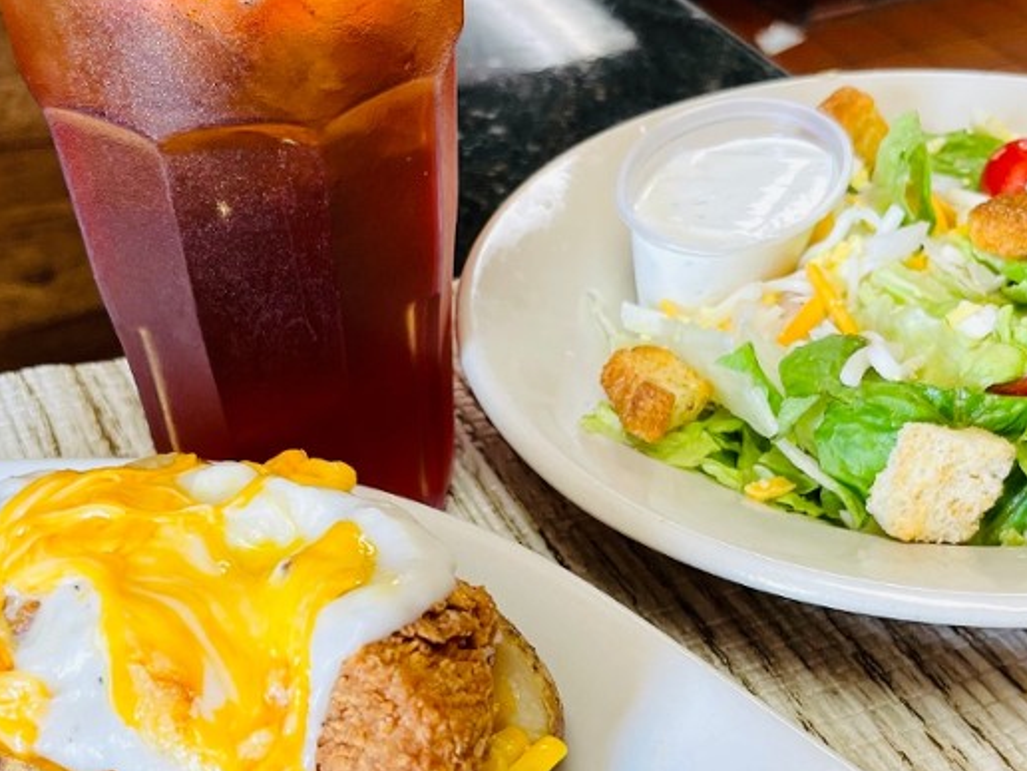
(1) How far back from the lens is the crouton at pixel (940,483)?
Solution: about 48.6 cm
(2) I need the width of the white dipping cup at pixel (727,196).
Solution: about 6.7 cm
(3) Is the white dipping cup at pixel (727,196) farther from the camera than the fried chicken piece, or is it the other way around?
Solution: the white dipping cup
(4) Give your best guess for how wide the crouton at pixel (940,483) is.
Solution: about 2.9 cm
